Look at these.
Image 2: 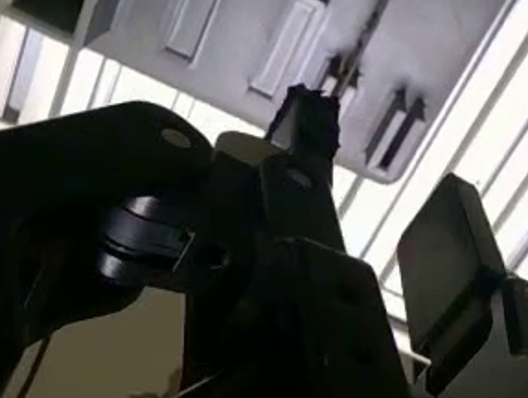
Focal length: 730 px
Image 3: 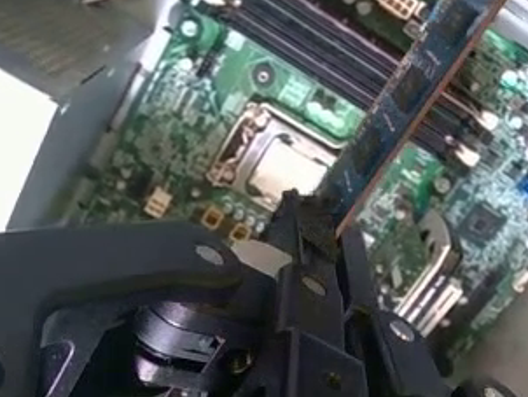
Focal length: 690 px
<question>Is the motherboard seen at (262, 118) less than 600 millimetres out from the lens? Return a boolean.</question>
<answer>True</answer>
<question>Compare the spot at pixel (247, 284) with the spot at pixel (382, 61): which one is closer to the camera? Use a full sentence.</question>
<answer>Of the two, the spot at pixel (247, 284) and the spot at pixel (382, 61), the one nearest the camera is the spot at pixel (247, 284).</answer>
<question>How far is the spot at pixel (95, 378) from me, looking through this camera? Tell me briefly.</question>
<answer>The depth of the spot at pixel (95, 378) is 98 millimetres.</answer>
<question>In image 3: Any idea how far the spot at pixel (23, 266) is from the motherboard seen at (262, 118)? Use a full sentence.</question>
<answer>Measured in 3D, the distance from the spot at pixel (23, 266) to the motherboard seen at (262, 118) is 293 millimetres.</answer>
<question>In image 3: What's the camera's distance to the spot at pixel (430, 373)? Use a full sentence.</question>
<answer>The photo places the spot at pixel (430, 373) at a depth of 111 millimetres.</answer>
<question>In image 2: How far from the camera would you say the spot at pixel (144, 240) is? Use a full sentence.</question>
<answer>Seen from the camera, the spot at pixel (144, 240) lies at a depth of 102 millimetres.</answer>
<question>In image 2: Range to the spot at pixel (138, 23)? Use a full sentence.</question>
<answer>Relative to the camera, the spot at pixel (138, 23) sits at a depth of 352 millimetres.</answer>
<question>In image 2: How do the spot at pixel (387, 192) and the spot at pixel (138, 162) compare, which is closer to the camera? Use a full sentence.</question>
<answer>Between the spot at pixel (138, 162) and the spot at pixel (387, 192), the nearer to the camera turns out to be the spot at pixel (138, 162).</answer>
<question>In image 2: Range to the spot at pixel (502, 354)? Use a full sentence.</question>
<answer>Measured from the camera, the spot at pixel (502, 354) is 102 millimetres away.</answer>
